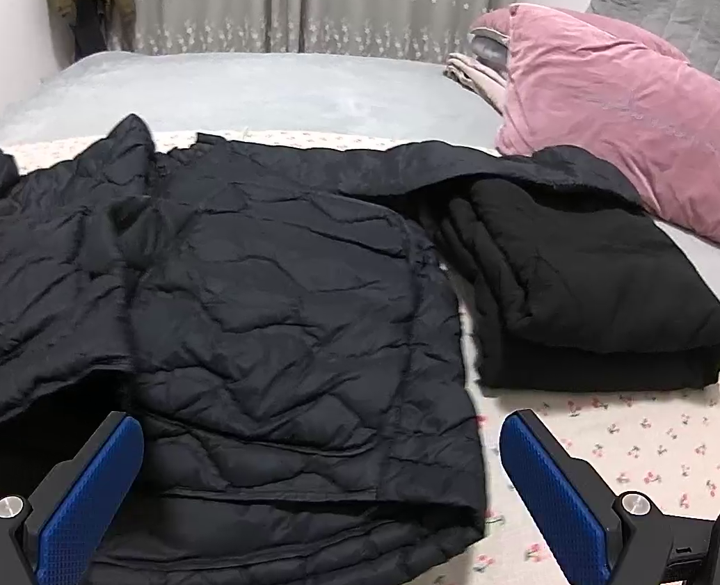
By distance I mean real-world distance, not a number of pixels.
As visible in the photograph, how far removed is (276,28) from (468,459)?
2.38 meters

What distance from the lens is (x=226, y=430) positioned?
24.4cm

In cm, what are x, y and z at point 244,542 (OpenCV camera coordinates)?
(-6.1, 13.9, 20.3)

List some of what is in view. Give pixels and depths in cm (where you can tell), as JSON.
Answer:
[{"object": "cherry-print sheet", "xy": [635, 449]}, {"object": "folded black garment", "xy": [593, 289], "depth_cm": 31.7}, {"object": "pink pillow", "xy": [628, 122], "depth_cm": 66.8}]

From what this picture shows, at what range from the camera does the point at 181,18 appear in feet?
6.09

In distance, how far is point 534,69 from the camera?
72.1cm

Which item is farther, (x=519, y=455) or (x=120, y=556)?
(x=120, y=556)

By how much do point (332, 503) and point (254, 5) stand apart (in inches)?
94.64

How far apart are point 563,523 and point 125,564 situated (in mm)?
228

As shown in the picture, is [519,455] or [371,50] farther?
[371,50]

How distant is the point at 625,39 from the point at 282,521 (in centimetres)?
97.8

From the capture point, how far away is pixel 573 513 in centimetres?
7.4

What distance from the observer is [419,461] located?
0.759 ft

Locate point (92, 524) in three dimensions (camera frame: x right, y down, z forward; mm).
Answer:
(-58, 52, 71)

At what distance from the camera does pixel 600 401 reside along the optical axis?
0.36m

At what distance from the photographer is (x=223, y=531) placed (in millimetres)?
204

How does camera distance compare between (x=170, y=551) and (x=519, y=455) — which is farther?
(x=170, y=551)

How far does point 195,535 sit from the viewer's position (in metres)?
0.20
